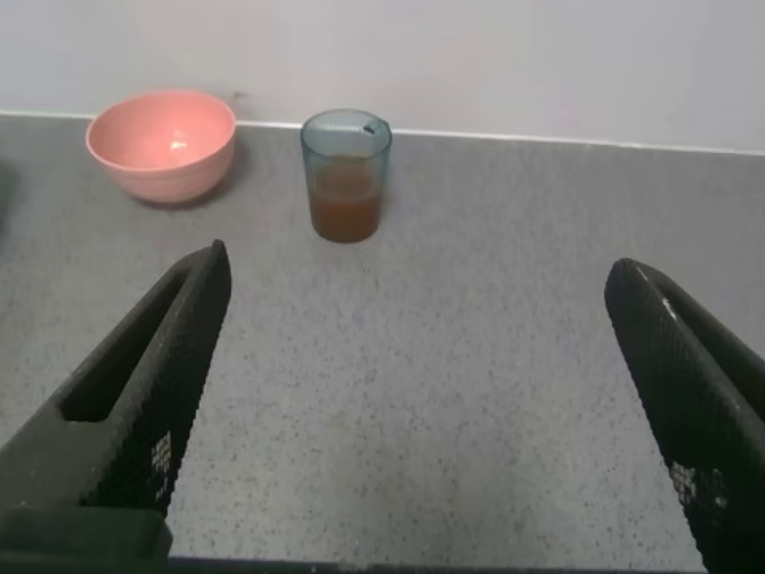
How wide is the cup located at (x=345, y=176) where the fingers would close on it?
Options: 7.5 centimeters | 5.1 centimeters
7.5 centimeters
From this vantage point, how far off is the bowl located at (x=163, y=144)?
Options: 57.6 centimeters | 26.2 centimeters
57.6 centimeters
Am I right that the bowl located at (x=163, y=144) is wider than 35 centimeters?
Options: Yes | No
No
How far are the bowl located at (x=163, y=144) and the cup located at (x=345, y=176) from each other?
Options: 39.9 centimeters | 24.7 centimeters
24.7 centimeters
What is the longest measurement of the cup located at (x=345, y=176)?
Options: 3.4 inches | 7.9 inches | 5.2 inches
5.2 inches
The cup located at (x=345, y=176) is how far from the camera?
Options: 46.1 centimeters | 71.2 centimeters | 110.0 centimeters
46.1 centimeters
